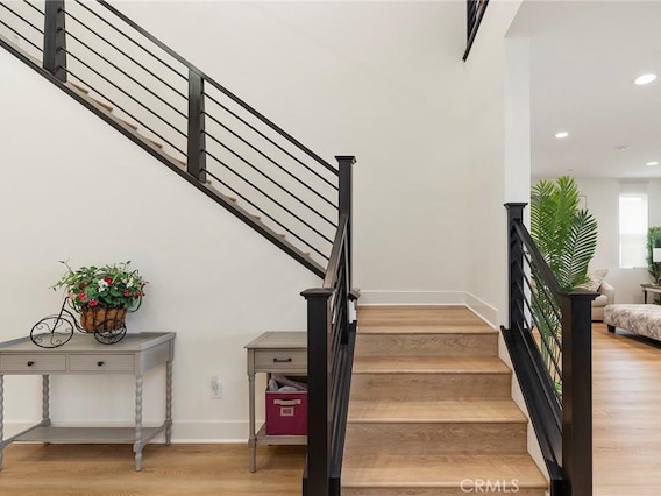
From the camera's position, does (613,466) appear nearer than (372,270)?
Yes

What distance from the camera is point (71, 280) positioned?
3.09 m

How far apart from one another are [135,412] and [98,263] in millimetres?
1118

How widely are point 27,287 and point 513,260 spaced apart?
3.45m

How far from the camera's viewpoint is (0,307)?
3423 millimetres

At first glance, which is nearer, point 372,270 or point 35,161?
point 35,161

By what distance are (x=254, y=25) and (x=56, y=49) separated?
174cm

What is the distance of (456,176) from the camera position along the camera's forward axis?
14.2 feet

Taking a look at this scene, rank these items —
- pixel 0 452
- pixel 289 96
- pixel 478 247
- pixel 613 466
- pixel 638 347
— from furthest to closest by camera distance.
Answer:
1. pixel 638 347
2. pixel 289 96
3. pixel 478 247
4. pixel 0 452
5. pixel 613 466

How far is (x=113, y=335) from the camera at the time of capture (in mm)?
3130

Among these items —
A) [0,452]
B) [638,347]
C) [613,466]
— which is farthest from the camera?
[638,347]

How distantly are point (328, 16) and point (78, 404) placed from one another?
397cm

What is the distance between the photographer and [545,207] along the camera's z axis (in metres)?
3.12

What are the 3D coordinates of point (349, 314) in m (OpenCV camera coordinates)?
(0.14, 0.47, 3.19)

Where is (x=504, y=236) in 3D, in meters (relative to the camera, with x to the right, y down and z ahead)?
(1.13, -0.07, 2.91)

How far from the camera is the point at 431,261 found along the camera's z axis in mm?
4405

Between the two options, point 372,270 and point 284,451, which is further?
point 372,270

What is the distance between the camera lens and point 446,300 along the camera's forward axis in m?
4.38

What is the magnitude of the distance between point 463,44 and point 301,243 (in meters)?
2.44

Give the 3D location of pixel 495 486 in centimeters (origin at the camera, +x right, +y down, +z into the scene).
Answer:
(81, 117, 221)

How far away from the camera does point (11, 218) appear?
11.2 feet

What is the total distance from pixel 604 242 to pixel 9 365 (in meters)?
9.15

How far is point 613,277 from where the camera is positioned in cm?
852
